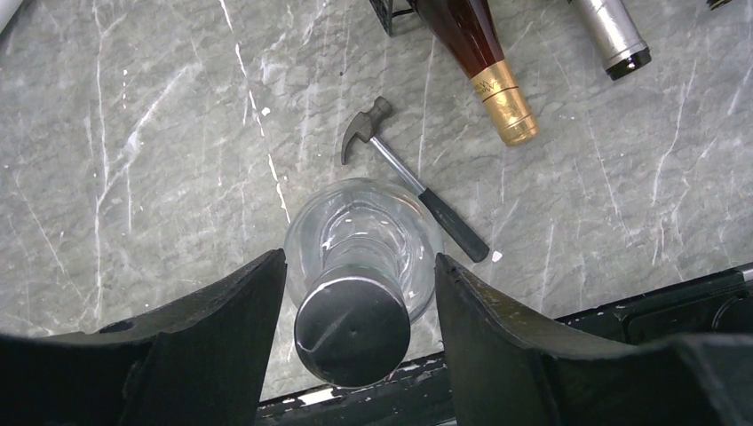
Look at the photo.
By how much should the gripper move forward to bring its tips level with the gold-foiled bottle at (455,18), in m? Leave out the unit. 0.210
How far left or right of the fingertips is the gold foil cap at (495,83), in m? 0.094 right
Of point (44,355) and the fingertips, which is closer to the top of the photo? The fingertips
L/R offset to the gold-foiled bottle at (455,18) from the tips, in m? 0.063 right
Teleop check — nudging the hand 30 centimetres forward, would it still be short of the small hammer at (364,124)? No
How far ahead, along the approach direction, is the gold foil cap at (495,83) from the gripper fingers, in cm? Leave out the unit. 17.7
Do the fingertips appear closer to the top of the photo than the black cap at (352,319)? Yes
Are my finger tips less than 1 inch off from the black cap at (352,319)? No
